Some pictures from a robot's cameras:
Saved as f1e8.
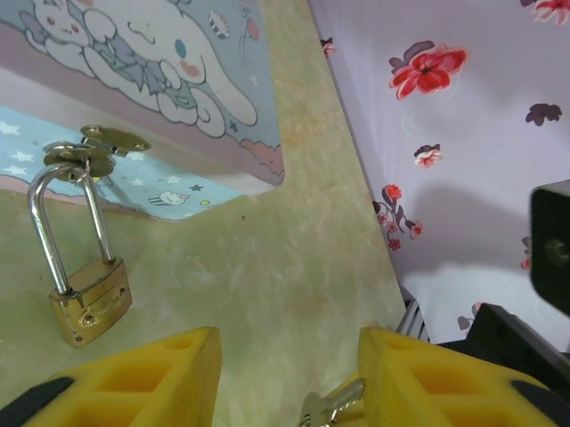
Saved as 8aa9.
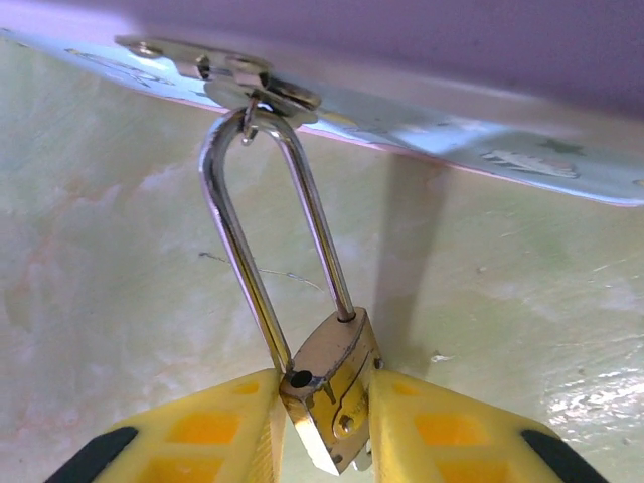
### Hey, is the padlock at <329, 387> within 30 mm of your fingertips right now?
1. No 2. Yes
2

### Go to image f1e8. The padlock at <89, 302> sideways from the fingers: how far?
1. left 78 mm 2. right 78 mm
1

